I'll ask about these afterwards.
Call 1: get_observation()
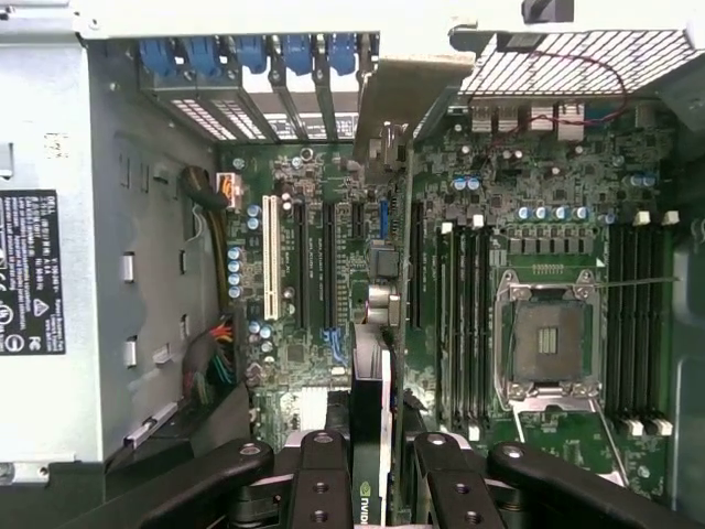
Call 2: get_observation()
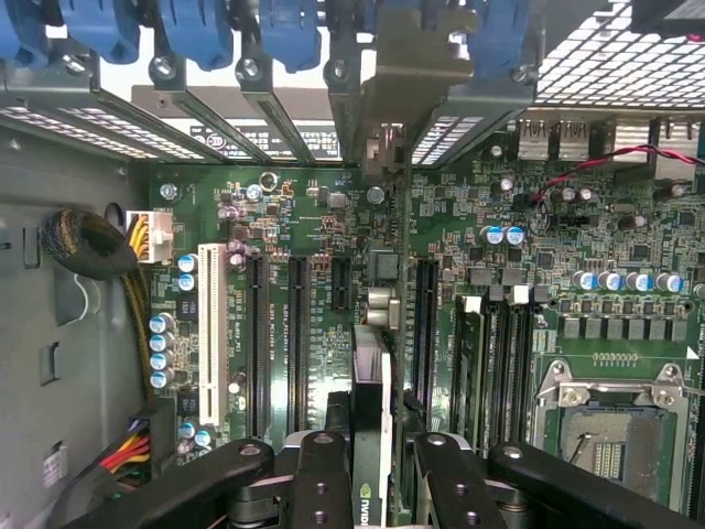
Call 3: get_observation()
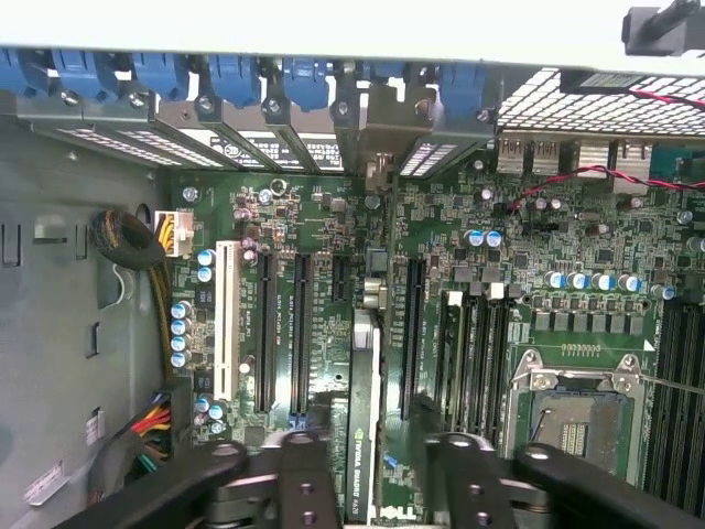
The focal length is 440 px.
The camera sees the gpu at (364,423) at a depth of 17.4 cm.
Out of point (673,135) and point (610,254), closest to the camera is point (673,135).
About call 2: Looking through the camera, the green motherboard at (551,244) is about 20.8 cm away.
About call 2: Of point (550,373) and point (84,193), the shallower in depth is point (84,193).
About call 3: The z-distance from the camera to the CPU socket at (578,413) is 24.3 cm.
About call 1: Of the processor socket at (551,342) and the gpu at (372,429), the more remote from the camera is the processor socket.
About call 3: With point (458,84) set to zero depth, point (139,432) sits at 9.0 cm.
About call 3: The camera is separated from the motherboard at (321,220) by 23.8 cm.
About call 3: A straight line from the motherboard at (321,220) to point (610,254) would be 16.0 cm long.
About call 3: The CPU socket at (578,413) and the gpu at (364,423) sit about 14.3 cm from each other.
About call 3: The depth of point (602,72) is 8.7 cm.
